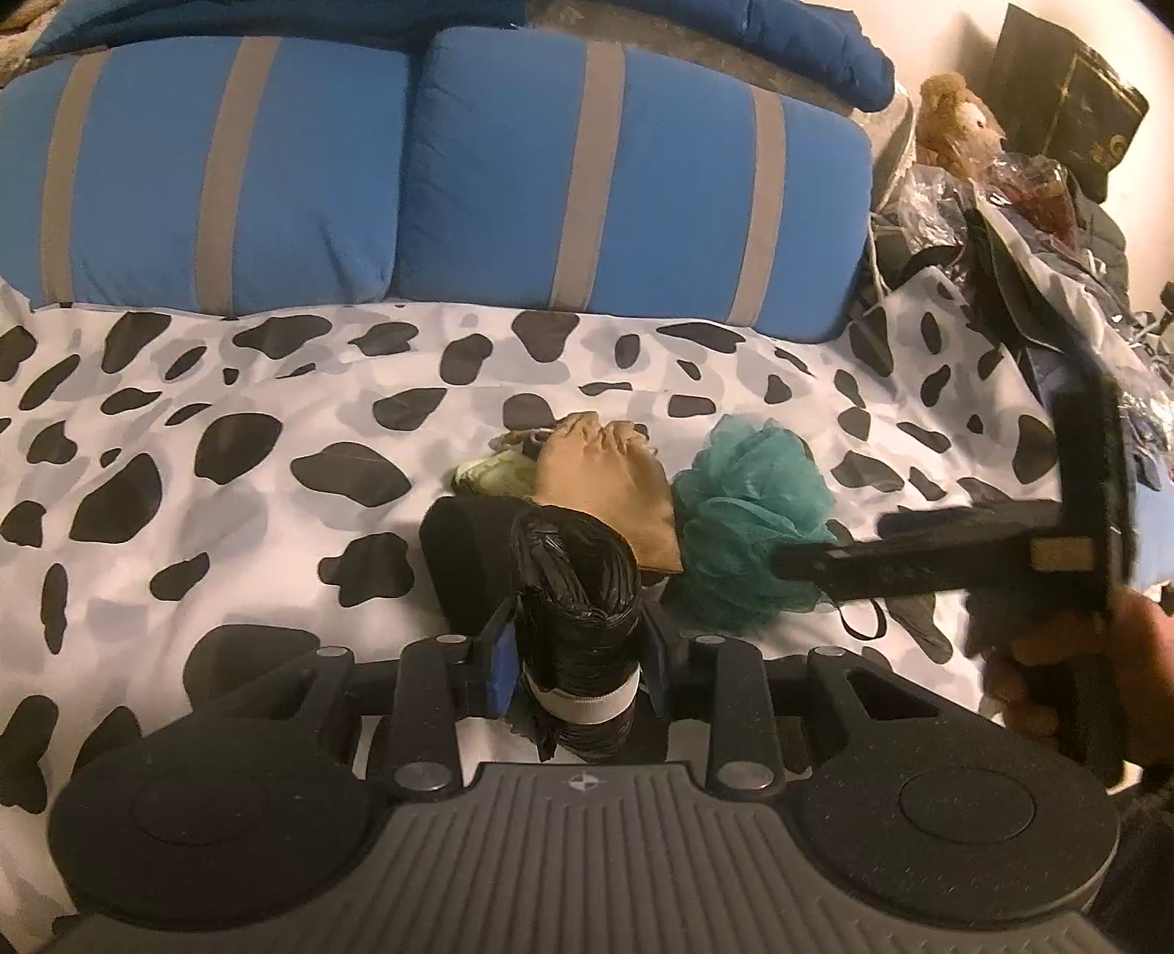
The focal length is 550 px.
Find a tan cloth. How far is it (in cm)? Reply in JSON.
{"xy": [596, 468], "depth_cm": 35.8}
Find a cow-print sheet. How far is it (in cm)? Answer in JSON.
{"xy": [197, 475], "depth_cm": 31.6}
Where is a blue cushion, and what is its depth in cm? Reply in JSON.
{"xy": [312, 236], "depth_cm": 45.4}
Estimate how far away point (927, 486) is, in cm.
49.8
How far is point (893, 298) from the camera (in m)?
0.612
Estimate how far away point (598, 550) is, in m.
0.141
